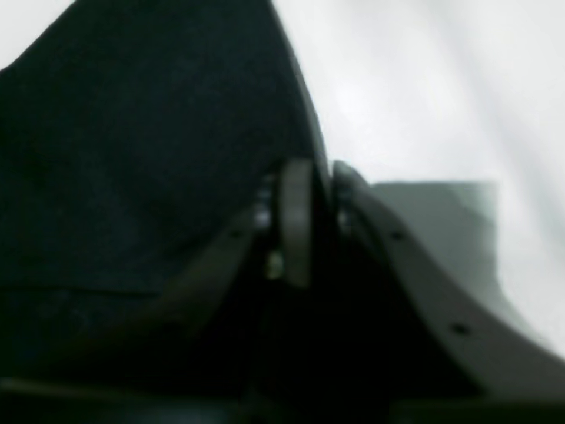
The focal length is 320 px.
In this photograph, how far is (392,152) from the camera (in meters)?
0.111

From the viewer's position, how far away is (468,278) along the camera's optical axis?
0.350 ft

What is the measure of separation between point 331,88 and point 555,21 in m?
0.072

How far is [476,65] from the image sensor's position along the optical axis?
9.9cm

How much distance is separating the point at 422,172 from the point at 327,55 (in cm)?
5.4

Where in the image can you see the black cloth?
[114, 148]

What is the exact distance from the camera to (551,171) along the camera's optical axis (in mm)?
94

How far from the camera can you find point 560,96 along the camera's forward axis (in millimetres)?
92

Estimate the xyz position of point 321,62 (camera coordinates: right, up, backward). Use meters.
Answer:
(0.014, 0.054, -0.116)

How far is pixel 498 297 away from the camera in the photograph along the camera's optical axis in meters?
0.104

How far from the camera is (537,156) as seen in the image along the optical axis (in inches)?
3.75

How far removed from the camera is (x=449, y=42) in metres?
0.101

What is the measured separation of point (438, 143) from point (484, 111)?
1.7cm

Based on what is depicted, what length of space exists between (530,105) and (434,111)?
0.029 meters

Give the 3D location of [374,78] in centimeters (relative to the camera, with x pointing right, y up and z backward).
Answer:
(3.2, 4.7, -11.0)
